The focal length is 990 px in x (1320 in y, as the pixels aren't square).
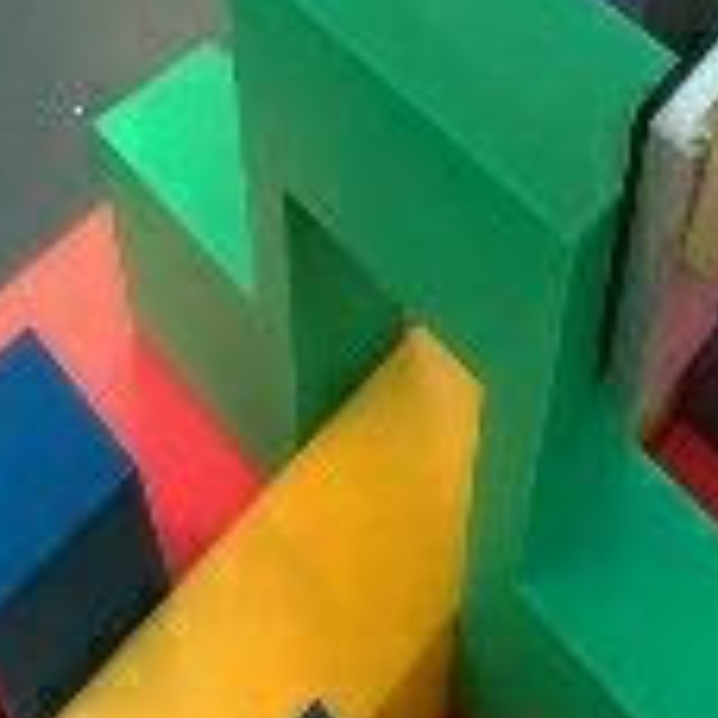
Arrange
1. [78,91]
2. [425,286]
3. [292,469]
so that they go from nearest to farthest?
[425,286], [292,469], [78,91]

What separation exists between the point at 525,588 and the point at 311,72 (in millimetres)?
65

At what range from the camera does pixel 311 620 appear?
16.5cm

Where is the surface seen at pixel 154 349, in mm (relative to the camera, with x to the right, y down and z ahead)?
(-46, -2, 228)

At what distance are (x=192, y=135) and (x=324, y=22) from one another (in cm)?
7.3

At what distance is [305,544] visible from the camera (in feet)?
0.56

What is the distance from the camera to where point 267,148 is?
15.3cm

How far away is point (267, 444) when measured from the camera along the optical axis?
0.656ft

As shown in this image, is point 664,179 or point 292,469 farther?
point 292,469

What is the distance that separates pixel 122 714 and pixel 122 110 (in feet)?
0.29

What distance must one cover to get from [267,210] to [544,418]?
0.190 ft

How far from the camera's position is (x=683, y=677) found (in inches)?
5.49

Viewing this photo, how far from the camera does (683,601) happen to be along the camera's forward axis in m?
0.15

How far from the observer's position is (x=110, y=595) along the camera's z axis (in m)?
0.16

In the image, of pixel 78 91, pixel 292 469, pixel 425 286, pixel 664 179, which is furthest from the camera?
pixel 78 91

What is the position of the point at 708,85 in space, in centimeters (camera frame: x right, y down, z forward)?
(3.8, -2.2, 10.4)

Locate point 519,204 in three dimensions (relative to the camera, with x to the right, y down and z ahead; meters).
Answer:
(0.019, -0.013, 0.112)

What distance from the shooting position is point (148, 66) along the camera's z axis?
35.7 centimetres

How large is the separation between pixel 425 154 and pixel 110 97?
252 millimetres

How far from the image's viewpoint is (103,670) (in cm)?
16.3

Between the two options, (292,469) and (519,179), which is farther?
(292,469)

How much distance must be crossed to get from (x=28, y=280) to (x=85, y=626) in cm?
10.2
